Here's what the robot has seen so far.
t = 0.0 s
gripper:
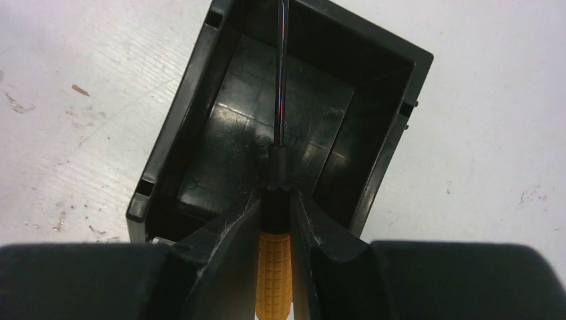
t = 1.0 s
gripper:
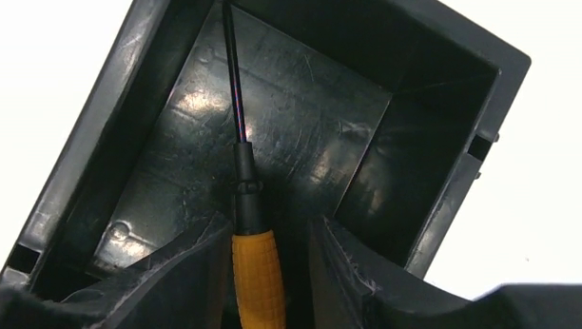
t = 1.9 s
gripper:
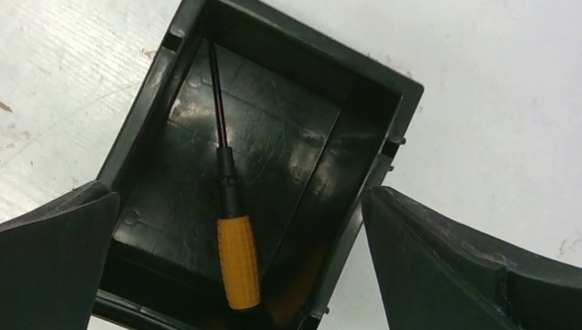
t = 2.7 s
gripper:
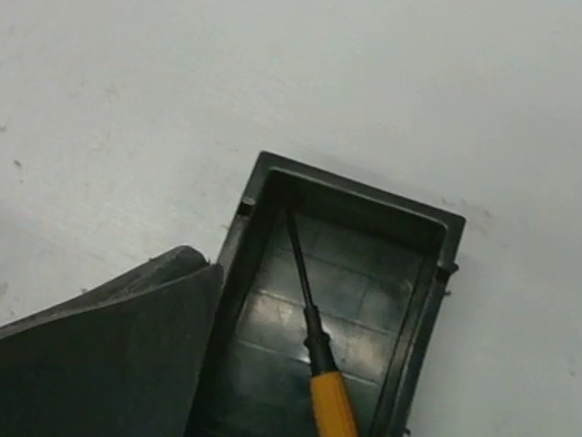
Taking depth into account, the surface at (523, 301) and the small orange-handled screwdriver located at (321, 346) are 0.133 m apart.
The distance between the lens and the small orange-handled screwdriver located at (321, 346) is 0.415 m.
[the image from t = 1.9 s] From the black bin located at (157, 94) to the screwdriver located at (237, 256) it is 0.109 m.
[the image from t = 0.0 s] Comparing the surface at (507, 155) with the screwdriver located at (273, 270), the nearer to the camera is the screwdriver located at (273, 270).
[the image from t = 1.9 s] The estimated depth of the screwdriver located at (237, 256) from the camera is 0.248 m.
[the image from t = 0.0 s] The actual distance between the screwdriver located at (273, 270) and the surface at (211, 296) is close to 0.088 m.
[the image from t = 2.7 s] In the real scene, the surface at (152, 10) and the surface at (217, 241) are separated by 0.169 m, point to point.
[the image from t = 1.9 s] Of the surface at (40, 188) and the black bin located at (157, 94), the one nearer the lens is the black bin located at (157, 94).
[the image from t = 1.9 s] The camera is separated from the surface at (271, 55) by 0.230 m.
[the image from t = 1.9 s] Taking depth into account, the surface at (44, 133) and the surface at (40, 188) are 0.032 m apart.
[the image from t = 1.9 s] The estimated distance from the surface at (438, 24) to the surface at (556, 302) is 0.262 m.
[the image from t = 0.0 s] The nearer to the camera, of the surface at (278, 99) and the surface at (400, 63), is the surface at (278, 99).
